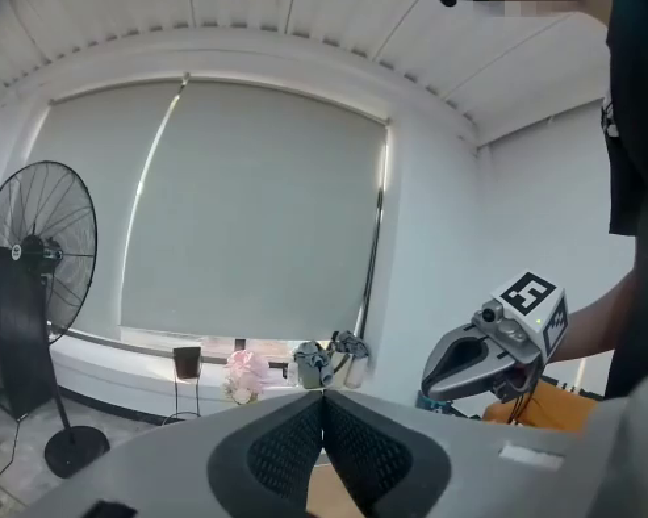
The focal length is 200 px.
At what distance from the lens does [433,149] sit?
5.209 ft

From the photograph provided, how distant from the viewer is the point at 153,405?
819 mm

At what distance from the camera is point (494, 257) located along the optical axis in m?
1.57

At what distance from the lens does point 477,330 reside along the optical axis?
8.35 inches

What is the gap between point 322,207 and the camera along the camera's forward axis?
1488 millimetres

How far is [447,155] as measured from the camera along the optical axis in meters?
1.64

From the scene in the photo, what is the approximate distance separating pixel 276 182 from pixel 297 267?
637 millimetres

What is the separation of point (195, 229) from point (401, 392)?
1.96 meters

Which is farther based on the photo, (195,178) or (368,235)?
(368,235)

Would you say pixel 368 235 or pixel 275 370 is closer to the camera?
pixel 275 370

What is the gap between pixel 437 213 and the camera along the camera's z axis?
60.08 inches

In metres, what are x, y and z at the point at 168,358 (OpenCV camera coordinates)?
(-1.158, 0.697, 1.129)

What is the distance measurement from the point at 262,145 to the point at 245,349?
151.5cm

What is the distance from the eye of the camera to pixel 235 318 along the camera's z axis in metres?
1.24

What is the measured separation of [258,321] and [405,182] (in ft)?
4.92

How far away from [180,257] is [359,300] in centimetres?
133.2

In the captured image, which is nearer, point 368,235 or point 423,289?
point 423,289

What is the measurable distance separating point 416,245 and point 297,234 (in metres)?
0.88

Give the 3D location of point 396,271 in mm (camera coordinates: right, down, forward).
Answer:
(512, 81, 1360)

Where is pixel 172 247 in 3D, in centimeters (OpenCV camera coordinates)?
(-100.3, -10.2, 114.9)

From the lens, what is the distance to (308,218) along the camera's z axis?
4.746 feet
